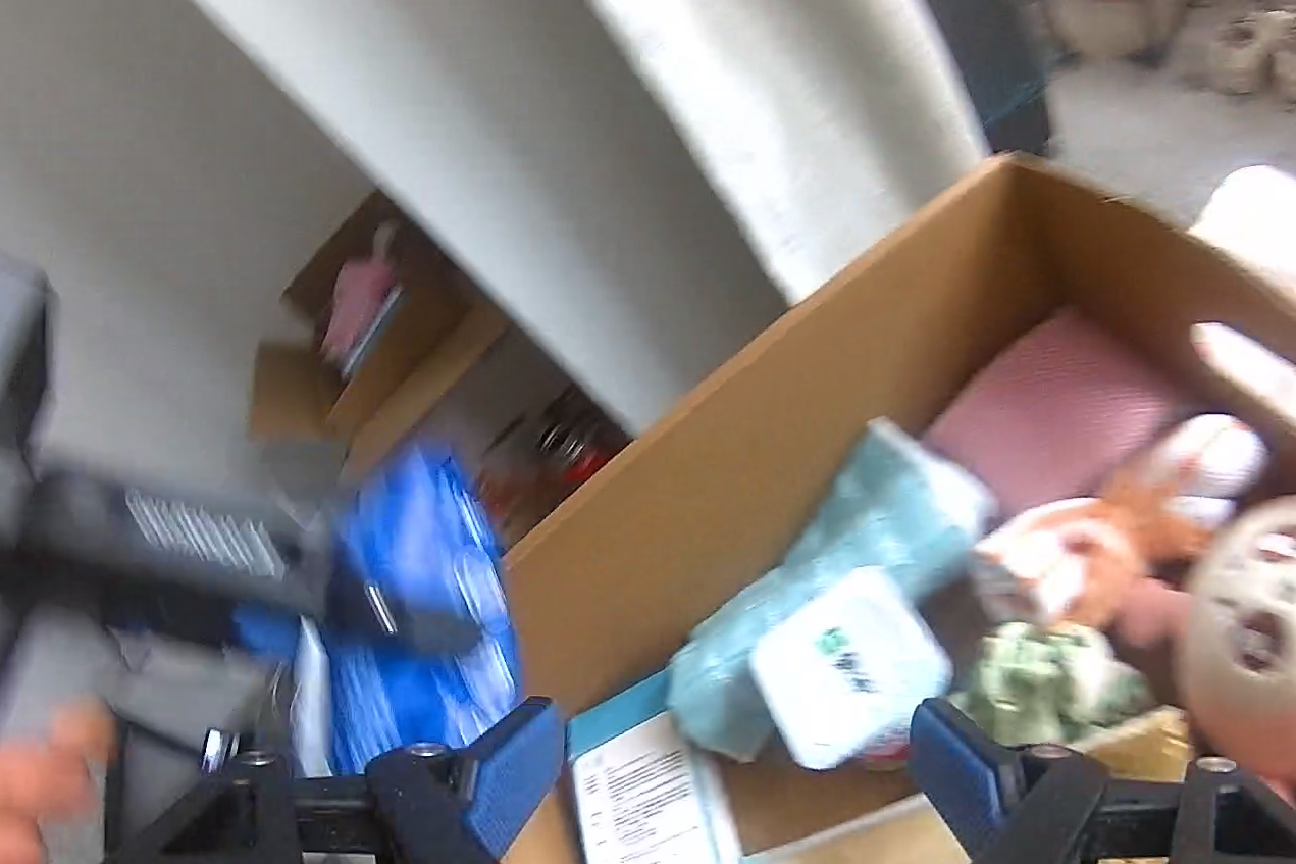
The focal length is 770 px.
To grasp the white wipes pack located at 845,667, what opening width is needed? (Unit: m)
0.067
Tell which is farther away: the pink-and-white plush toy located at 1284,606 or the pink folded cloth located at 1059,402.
pink folded cloth
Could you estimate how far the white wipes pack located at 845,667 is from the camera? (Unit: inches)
11.1
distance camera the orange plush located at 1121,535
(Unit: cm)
27.0
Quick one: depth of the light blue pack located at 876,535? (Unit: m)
0.323
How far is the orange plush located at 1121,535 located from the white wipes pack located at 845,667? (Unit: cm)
12.0
